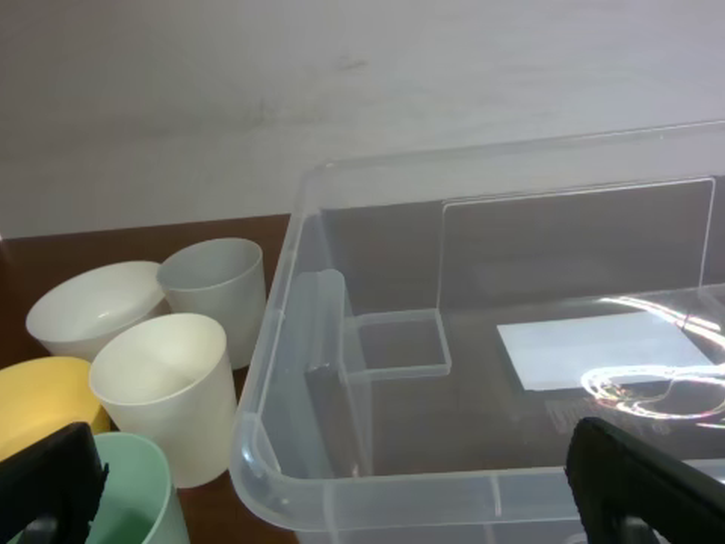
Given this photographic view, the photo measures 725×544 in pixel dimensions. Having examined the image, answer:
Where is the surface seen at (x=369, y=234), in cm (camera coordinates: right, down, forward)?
(0.5, -2.8, 36.7)

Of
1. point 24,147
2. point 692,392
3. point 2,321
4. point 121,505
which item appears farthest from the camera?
point 24,147

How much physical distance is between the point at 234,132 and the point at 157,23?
0.471 ft

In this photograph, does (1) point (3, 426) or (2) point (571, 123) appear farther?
(2) point (571, 123)

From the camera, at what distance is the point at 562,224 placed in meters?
0.36

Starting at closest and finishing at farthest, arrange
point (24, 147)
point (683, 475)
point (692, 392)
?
point (683, 475)
point (692, 392)
point (24, 147)

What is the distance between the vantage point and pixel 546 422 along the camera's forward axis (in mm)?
302

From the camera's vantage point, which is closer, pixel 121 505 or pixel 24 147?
pixel 121 505

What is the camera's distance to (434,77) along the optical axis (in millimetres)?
555

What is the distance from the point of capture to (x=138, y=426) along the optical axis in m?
0.25

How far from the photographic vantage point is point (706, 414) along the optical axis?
29.6cm

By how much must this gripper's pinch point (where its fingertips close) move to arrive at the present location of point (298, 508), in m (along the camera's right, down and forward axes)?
(-0.013, 0.032, 0.040)

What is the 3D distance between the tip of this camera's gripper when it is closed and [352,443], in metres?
0.19

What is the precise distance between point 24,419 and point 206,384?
0.17 meters

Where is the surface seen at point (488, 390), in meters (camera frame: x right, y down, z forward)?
(0.083, 0.079, 0.328)

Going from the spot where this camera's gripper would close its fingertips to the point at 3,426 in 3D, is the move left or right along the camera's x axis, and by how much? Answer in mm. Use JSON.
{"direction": "left", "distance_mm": 245}

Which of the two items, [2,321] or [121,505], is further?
[2,321]

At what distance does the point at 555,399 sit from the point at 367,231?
0.557 feet

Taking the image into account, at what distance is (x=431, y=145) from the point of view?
594mm

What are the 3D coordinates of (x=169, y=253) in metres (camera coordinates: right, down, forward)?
(-0.236, -0.023, 0.591)

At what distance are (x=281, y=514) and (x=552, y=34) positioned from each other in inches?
21.81

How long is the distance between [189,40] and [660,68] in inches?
20.49

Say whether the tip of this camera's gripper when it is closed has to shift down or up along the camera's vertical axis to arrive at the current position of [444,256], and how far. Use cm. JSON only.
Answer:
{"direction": "up", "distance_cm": 4.6}

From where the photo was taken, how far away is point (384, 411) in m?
0.32

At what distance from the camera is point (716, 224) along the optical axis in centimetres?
36.4

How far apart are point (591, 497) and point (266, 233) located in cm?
54.0

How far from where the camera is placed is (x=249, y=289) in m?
0.35
